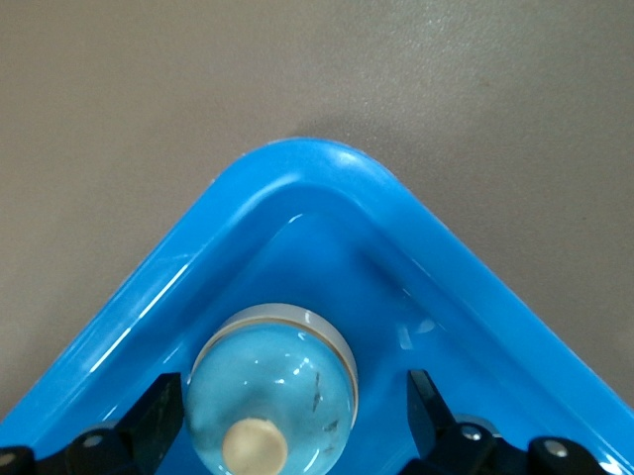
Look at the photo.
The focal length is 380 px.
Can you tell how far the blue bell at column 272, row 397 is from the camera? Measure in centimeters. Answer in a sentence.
The z-distance from the camera to the blue bell at column 272, row 397 is 11.7 centimeters.
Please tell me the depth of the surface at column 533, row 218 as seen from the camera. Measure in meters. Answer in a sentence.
Along the camera's viewing axis, the surface at column 533, row 218 is 0.145 meters out.
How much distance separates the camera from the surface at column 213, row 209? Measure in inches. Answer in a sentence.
From the viewpoint of this photo, the surface at column 213, row 209 is 4.5 inches away.
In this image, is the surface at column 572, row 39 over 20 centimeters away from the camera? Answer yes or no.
no
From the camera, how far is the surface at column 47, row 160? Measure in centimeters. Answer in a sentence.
In this image, the depth of the surface at column 47, row 160 is roughly 15.3 centimeters.
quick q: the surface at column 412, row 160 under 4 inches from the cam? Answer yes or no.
no
